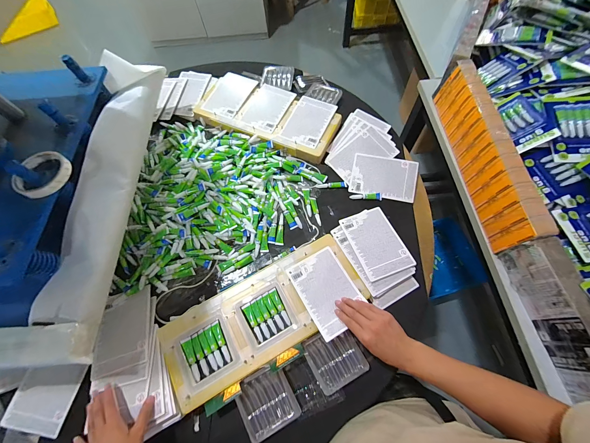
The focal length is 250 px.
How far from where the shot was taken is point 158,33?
2.176m

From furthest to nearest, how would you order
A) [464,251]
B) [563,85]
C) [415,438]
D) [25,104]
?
[464,251] > [563,85] > [25,104] > [415,438]

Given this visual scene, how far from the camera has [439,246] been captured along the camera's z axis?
4.496ft

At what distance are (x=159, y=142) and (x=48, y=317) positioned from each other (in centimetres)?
51.3

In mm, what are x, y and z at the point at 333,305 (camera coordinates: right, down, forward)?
(79, 174, 527)

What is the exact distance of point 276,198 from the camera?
2.180ft

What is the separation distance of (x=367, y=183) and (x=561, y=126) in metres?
0.444

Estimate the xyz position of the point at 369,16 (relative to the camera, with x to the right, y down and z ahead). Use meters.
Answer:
(0.621, -1.701, 2.105)

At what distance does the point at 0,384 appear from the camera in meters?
0.510

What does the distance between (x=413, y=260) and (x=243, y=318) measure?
396mm

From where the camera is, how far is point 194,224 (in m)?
0.627

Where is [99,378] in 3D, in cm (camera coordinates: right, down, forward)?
(-37.6, 30.2, 48.9)

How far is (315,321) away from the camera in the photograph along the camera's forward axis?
51.3 cm

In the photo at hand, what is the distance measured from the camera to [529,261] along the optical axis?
51.1 centimetres

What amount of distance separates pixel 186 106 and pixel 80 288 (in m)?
0.606

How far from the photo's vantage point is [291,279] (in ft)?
1.820

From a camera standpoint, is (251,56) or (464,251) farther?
(251,56)

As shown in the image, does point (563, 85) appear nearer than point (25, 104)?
No

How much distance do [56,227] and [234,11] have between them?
2.309 meters

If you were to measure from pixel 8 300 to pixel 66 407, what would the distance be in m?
0.255

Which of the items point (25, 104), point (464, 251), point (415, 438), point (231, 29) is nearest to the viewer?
point (415, 438)

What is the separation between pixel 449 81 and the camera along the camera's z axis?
0.730m
